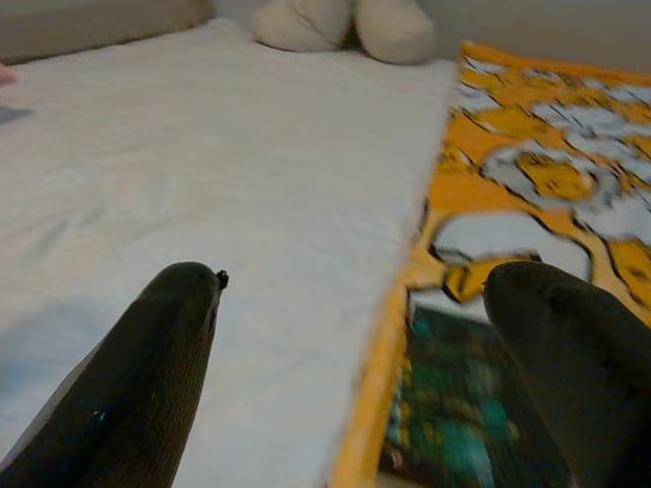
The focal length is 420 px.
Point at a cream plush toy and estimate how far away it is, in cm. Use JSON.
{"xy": [397, 33], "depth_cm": 89.8}
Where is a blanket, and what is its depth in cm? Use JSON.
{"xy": [541, 178], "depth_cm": 50.3}
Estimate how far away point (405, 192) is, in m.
0.486
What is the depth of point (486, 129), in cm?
63.2
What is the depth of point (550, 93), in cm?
79.8
